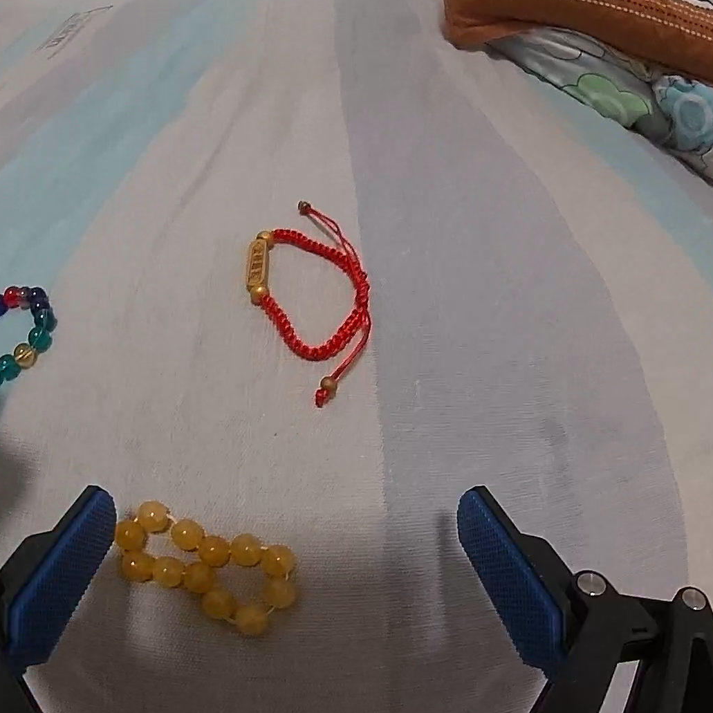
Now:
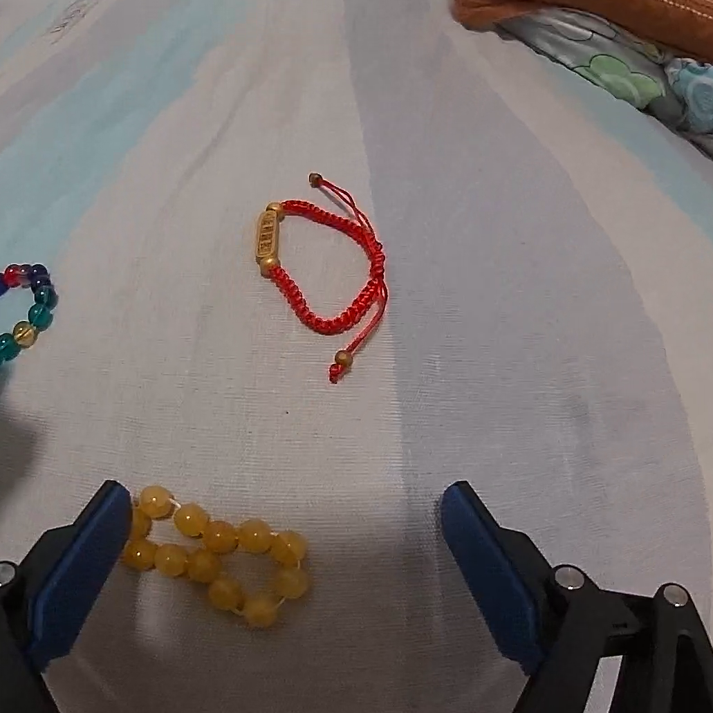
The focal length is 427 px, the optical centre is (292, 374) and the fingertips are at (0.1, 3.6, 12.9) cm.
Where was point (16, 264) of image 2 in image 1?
[16, 286]
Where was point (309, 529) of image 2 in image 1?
[297, 544]
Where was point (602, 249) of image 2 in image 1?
[583, 272]
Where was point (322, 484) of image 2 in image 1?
[309, 503]
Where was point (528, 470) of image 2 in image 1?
[503, 490]
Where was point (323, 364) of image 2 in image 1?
[310, 390]
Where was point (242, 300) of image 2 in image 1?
[234, 327]
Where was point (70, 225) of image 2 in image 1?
[69, 247]
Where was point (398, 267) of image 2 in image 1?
[382, 295]
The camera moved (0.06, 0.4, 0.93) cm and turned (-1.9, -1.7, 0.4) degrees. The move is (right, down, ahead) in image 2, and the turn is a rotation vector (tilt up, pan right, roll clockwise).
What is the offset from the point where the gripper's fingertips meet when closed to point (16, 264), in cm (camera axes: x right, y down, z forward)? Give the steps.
Same point in image 1: (16, 286)
Lens distortion: large, but it mostly cancels out here
With the camera's turn undone = (16, 286) rotated by (1.9, 1.7, -0.4) degrees = (31, 275)
Shift in x = 31 - 16 = 15 px
Pixels from centre = 31 - 292 = -261 px
Depth = (focal length * move right - pixels from centre * move ahead) / shift = (427 * 0.06 - (-261) * 0.93) / 15 = (25.62 - (-242.73)) / 15 = 268.35 / 15 = 17.9 cm
Right of the camera: about -14.0 cm
Down from the camera: about -5.6 cm
Offset = (right, down, depth) - fingertips = (-14.0, -5.6, 17.9) - (0.1, 3.6, 12.9) = (-14.1, -9.2, 5.0) cm
Between the fingers? no
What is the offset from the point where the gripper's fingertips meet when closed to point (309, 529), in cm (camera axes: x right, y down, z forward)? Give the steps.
Same point in image 1: (297, 544)
Lens distortion: small
With the camera's turn undone = (297, 544) rotated by (1.9, 1.7, -0.4) degrees = (311, 528)
Shift in x = 311 - 309 = 2 px, too small to triangulate
Depth by eye: about 12.2 cm
Right of the camera: about 0.5 cm
Down from the camera: about 4.6 cm
Offset = (right, down, depth) - fingertips = (0.5, 4.6, 12.2) - (0.1, 3.6, 12.9) = (0.4, 1.0, -0.7) cm
Between the fingers? yes
